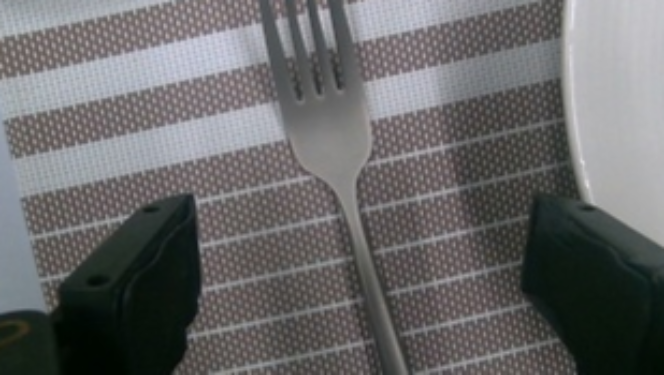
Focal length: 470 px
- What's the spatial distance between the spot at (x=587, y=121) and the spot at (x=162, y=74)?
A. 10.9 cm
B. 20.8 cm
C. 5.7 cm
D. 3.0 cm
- A
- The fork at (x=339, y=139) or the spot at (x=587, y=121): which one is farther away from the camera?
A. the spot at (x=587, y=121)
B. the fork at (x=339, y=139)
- B
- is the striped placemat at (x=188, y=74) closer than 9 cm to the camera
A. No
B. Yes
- A
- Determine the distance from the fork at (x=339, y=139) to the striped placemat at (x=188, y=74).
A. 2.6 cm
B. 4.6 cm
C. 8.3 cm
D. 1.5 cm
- B
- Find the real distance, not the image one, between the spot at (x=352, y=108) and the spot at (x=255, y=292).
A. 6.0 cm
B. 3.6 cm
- A
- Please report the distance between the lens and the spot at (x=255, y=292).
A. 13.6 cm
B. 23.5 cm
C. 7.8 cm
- A
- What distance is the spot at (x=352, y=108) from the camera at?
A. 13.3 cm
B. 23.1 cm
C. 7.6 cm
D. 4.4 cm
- A
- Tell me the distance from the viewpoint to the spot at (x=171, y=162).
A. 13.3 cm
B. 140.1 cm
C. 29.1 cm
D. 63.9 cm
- A
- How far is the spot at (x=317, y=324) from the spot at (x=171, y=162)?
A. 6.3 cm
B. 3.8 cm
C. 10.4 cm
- A
